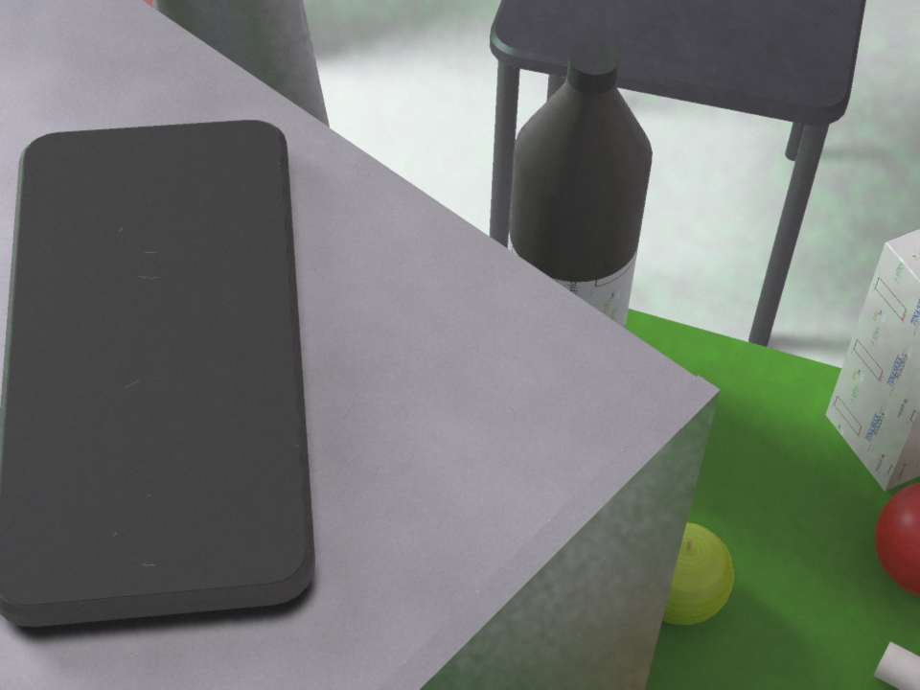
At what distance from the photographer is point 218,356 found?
0.405 metres

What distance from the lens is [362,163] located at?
0.459m

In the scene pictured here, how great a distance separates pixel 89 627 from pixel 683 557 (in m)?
0.706

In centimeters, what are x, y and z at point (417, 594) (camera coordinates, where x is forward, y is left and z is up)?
(37.3, 1.0, -5.8)

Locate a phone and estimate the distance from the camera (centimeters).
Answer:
[152, 378], 40.0 centimeters

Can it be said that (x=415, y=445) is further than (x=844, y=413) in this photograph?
No

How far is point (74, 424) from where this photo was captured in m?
0.391

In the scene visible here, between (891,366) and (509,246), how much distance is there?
0.883ft

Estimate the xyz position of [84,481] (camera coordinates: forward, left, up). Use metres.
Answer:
(0.381, 0.090, -0.033)

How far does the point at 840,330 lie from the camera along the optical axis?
2256mm

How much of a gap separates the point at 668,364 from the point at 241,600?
0.420 ft

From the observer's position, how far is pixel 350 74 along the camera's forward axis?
2.560 metres

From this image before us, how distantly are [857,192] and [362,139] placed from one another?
761 millimetres

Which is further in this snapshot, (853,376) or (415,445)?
(853,376)

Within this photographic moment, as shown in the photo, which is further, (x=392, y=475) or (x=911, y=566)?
(x=911, y=566)

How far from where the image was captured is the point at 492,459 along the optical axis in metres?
0.397

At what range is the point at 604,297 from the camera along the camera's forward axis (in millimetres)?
1070

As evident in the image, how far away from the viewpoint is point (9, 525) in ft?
1.224
